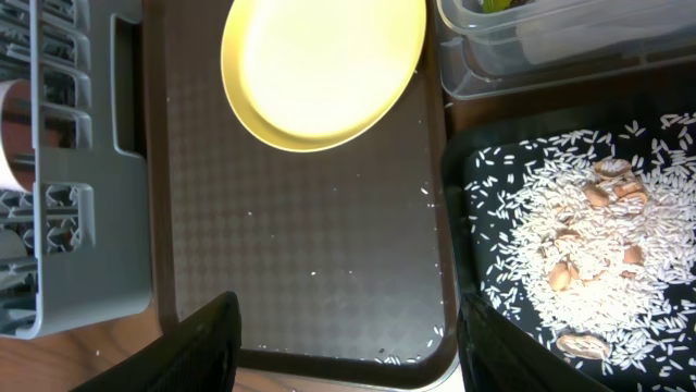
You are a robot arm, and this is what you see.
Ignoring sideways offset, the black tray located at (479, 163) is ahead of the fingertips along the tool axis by 6.4 inches.
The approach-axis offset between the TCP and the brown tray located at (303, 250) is 7.3 inches.
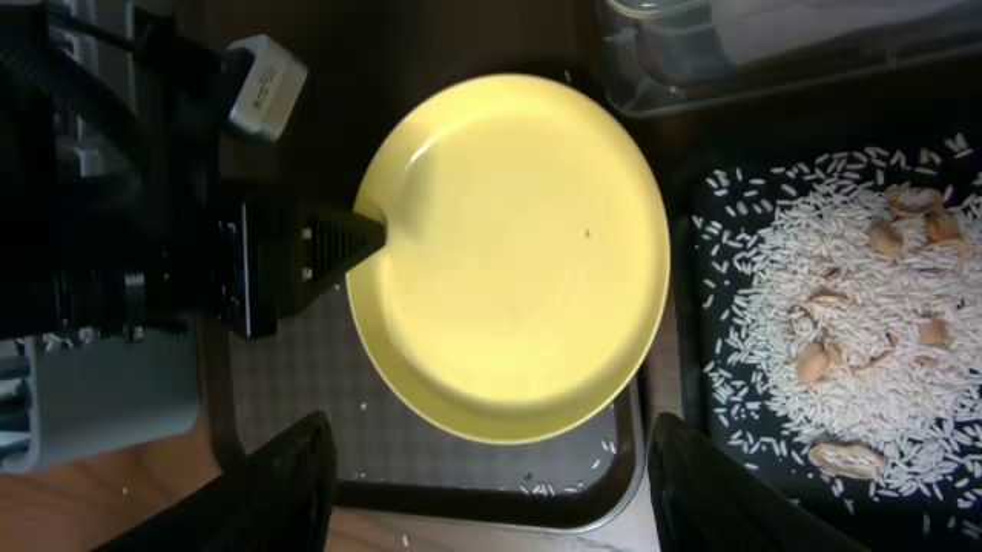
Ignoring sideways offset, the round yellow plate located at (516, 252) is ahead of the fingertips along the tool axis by 7.1 inches.
